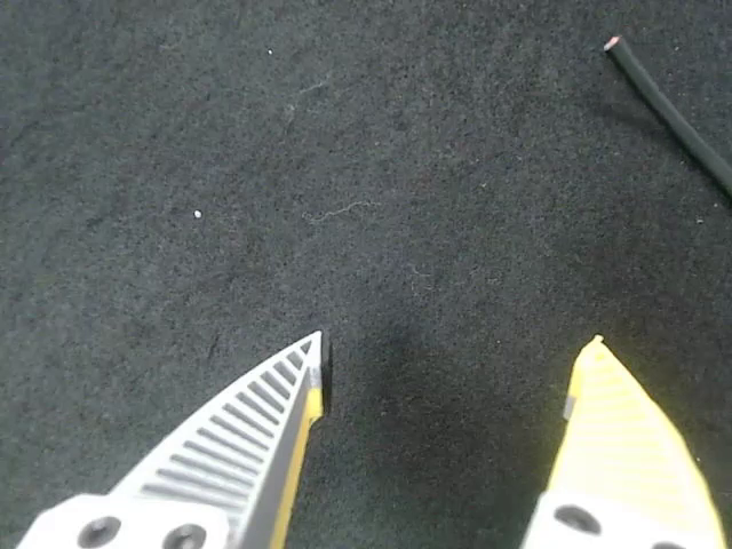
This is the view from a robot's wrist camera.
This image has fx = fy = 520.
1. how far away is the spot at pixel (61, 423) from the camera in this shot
0.149 m.
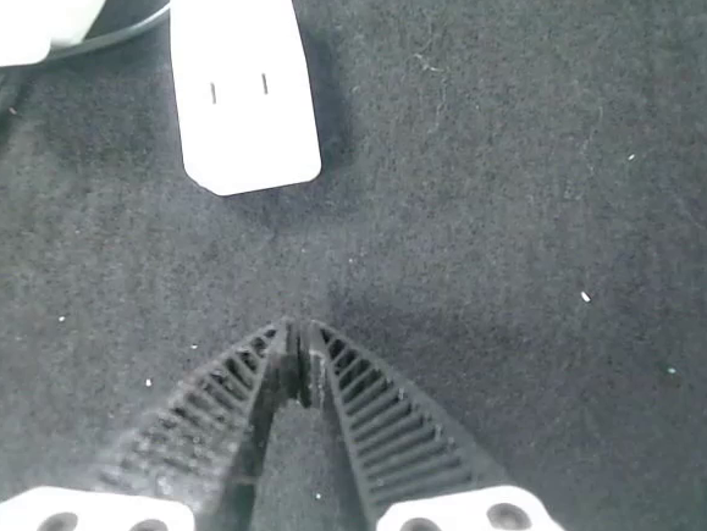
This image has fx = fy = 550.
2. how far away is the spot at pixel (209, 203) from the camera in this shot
0.156 m.
